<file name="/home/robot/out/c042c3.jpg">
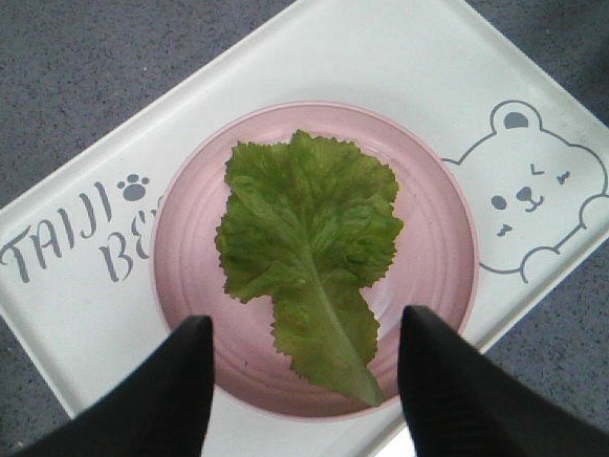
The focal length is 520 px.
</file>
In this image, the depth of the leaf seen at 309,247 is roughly 31.2 cm.
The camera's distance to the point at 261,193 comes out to 32.1 cm.
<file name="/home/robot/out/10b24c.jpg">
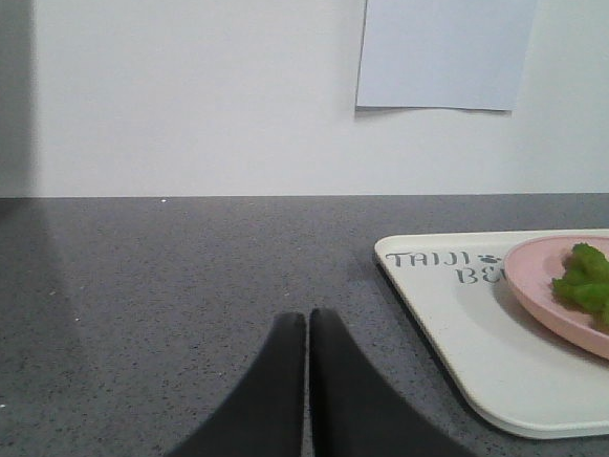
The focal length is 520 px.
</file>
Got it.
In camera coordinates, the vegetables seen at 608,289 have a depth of 37.5 cm.
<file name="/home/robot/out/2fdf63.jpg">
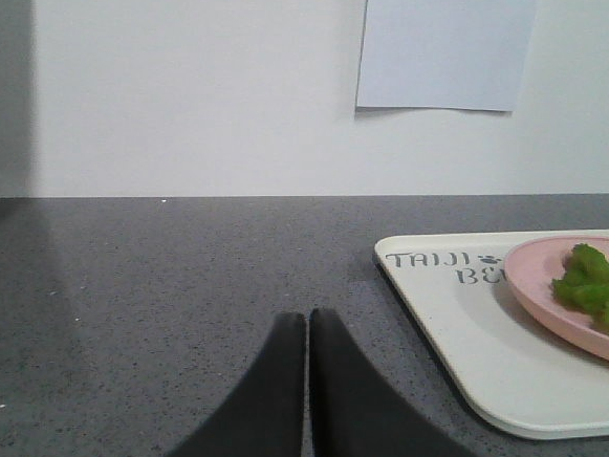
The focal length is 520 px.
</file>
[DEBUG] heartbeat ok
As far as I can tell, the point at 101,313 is 38.3 cm from the camera.
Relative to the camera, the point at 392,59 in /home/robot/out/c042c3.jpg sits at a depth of 37.3 cm.
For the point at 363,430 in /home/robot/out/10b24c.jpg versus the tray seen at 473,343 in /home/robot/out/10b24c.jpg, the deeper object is the tray seen at 473,343 in /home/robot/out/10b24c.jpg.
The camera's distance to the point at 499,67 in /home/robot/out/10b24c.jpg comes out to 64.6 cm.
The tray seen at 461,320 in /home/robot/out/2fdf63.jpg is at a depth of 38.3 cm.
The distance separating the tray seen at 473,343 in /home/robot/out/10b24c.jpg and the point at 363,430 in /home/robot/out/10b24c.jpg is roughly 30.7 cm.
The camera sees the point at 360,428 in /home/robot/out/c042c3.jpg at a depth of 30.9 cm.
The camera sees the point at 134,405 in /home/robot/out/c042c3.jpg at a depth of 7.9 cm.
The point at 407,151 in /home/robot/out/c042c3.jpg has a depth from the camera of 33.5 cm.
